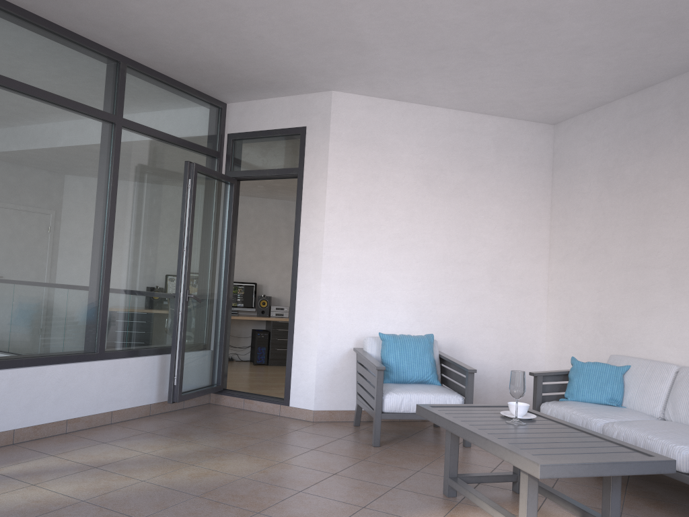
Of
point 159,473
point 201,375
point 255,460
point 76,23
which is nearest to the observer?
point 159,473

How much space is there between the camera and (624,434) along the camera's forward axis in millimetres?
3690

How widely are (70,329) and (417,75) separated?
3304mm

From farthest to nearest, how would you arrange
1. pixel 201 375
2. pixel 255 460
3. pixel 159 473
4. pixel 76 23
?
1. pixel 201 375
2. pixel 76 23
3. pixel 255 460
4. pixel 159 473

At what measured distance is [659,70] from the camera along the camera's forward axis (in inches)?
174

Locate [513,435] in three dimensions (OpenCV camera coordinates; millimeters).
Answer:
(847, 887, 2997)

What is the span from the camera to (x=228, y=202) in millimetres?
5667

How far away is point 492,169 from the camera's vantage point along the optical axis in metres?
5.72

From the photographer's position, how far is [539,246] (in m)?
5.84

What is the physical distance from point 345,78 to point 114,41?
180 centimetres

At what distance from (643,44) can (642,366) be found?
89.0 inches

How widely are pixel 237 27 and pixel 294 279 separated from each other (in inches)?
85.7

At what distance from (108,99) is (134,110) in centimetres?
26

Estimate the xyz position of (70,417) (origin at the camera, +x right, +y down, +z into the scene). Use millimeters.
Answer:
(-1992, 1159, 4345)

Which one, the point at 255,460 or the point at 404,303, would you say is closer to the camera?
the point at 255,460

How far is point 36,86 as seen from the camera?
13.5 feet

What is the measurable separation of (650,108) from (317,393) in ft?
11.8

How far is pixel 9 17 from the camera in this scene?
3929mm

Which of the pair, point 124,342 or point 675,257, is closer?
point 675,257

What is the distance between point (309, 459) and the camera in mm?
4007

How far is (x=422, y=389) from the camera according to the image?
4.64 m

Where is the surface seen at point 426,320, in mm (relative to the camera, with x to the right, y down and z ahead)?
(755, 570, 5466)

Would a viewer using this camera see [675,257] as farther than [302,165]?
No
